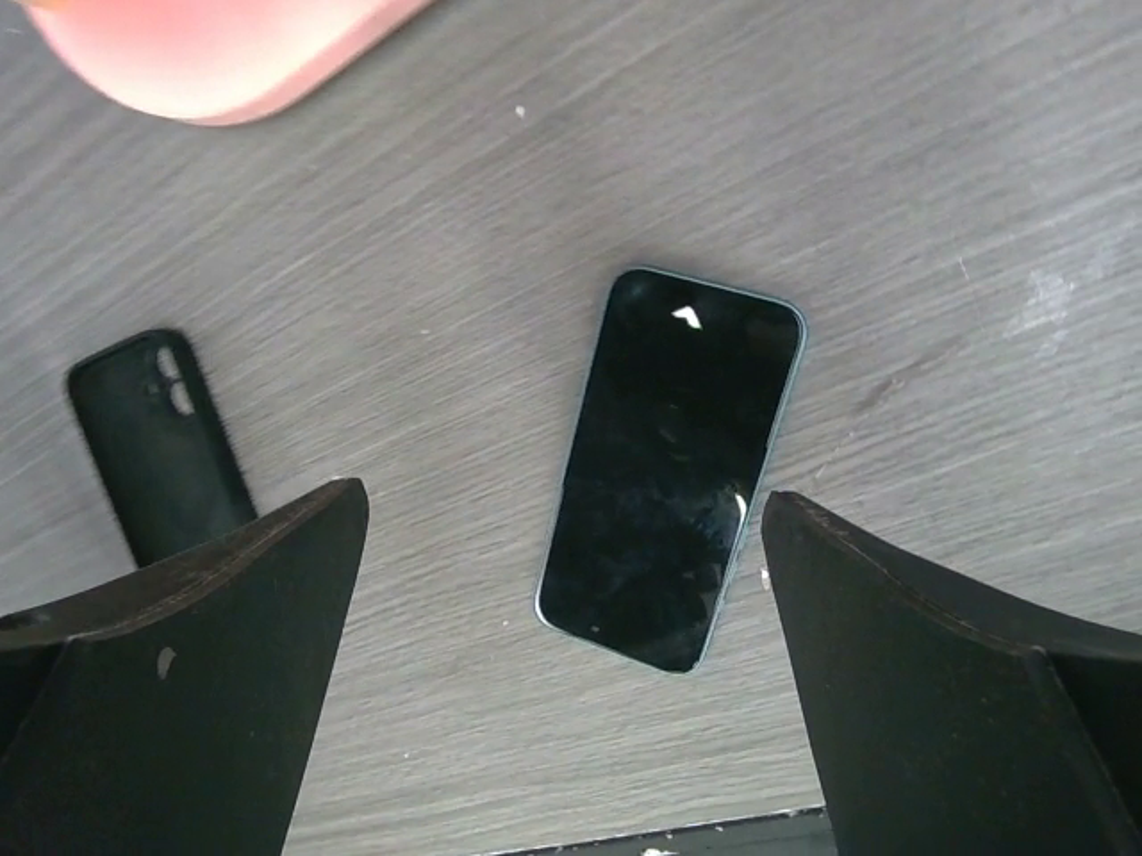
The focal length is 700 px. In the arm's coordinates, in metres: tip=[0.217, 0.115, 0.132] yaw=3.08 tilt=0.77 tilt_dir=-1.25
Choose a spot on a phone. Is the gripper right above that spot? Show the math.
Phone: at (696, 357)
Spot straight below the gripper: (670, 428)
Offset right in the picture: about 0.008 m
Offset up in the picture: about 0.026 m
Picture right, in the arm's axes = (cos(yaw), sin(yaw)) = (cos(3.08), sin(3.08)) = (-0.998, 0.062)
Picture up, in the arm's axes = (-sin(yaw), cos(yaw)) = (-0.062, -0.998)
Move = offset right * picture right + offset up * picture up = 0.008 * (-0.998, 0.062) + 0.026 * (-0.062, -0.998) = (-0.010, -0.025) m
New position = tip + move = (0.217, 0.115) + (-0.010, -0.025) = (0.207, 0.090) m
Distance to move = sqrt((-0.010)^2 + (-0.025)^2) = 0.027 m
Lined up (within 0.02 m)? 0.027 >= 0.02, so no
